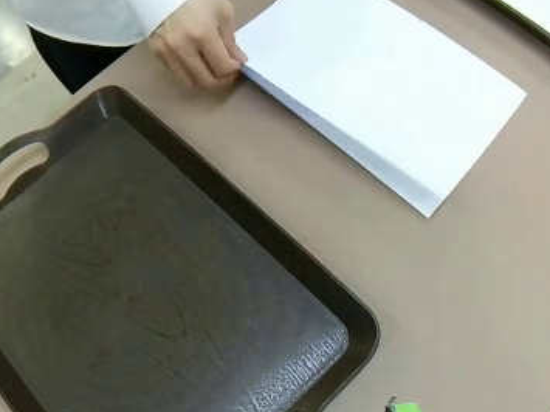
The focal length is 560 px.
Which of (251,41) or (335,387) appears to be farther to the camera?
(251,41)

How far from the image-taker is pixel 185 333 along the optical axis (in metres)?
0.487

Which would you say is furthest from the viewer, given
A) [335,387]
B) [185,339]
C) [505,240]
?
[505,240]

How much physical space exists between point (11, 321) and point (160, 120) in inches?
9.88

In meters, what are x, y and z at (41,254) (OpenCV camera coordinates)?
(-0.231, 0.047, 0.520)

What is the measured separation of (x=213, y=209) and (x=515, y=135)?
337mm

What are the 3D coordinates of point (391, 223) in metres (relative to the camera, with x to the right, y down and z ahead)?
(0.112, 0.016, 0.535)

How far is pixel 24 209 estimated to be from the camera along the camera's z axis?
1.777 feet

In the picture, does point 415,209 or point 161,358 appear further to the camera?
point 415,209

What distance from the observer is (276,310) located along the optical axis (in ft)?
1.628

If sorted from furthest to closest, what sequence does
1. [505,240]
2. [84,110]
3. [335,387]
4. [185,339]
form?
[84,110] → [505,240] → [185,339] → [335,387]

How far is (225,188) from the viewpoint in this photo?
1.734 feet

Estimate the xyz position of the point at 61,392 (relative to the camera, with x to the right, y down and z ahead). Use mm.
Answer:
(-192, 169, 462)

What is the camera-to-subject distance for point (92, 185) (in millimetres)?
552

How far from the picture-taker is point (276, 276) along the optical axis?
509 mm

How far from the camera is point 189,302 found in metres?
0.499

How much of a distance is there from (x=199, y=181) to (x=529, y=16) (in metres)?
0.471

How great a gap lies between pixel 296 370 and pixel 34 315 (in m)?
0.253

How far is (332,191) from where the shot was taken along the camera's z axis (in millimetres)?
550

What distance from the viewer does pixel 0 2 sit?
1.929m

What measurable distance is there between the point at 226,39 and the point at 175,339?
30.1cm

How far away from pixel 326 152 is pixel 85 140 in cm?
25.4

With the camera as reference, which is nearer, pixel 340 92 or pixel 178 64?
pixel 178 64
